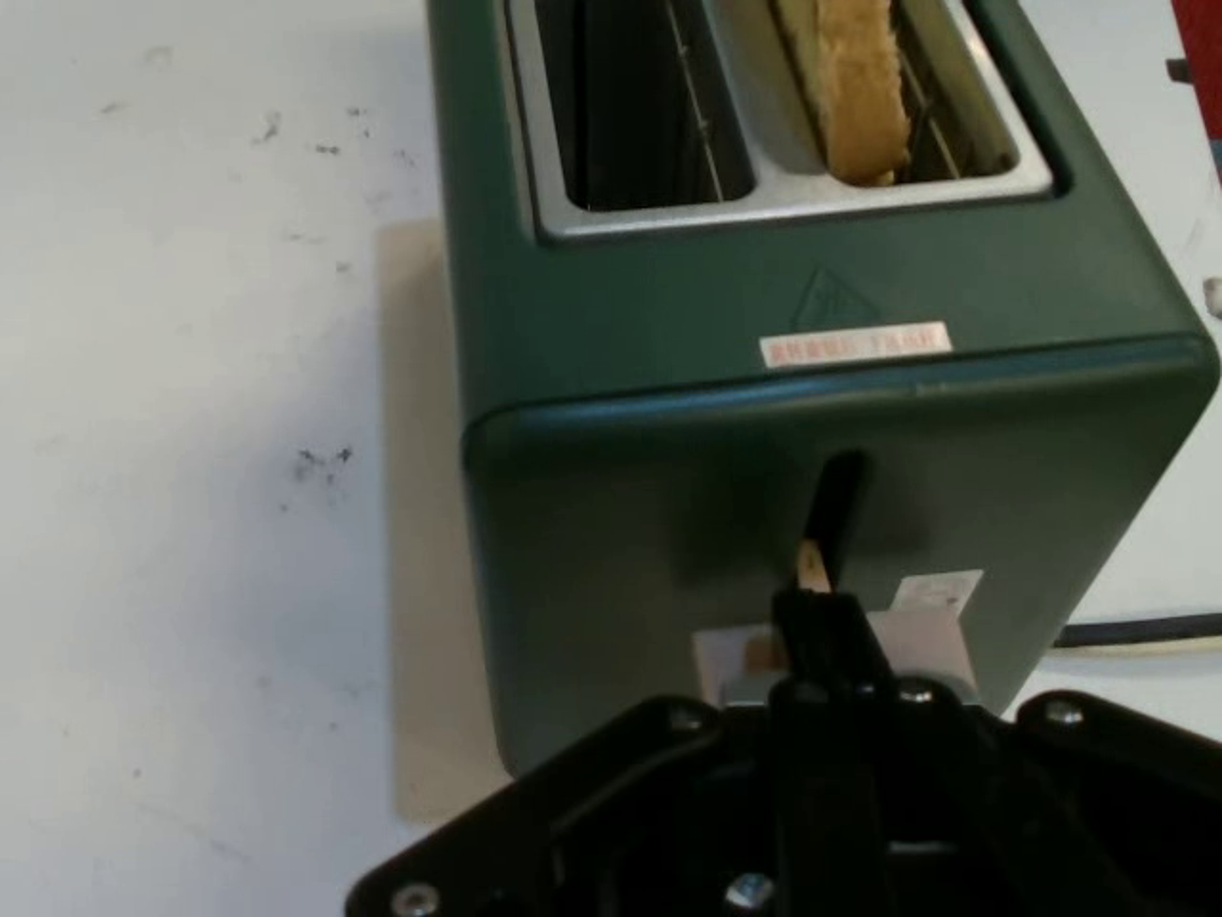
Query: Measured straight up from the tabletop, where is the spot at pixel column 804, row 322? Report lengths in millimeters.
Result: 168 millimetres
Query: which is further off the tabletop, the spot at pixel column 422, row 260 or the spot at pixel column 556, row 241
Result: the spot at pixel column 556, row 241
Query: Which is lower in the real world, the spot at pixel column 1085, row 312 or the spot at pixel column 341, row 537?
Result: the spot at pixel column 341, row 537
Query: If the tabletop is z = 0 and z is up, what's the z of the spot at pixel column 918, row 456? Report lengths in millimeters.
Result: 153 millimetres
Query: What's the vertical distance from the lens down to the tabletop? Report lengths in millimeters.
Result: 312 millimetres
